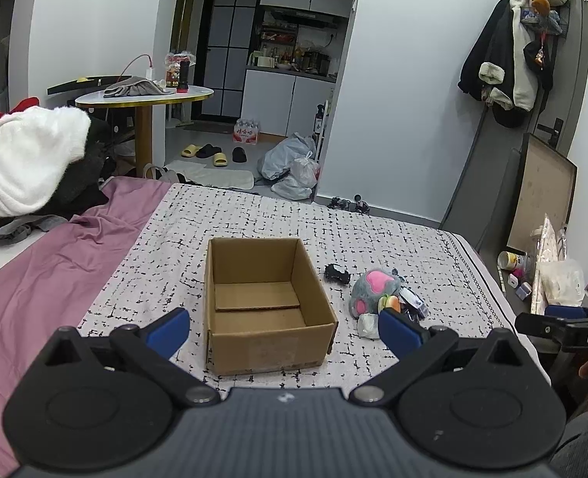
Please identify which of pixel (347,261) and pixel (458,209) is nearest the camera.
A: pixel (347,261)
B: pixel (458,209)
A: pixel (347,261)
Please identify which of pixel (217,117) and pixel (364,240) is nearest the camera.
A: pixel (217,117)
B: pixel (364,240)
B: pixel (364,240)
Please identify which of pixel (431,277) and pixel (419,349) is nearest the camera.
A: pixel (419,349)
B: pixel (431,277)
A: pixel (419,349)
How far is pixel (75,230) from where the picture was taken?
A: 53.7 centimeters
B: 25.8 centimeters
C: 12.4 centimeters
A: 53.7 centimeters
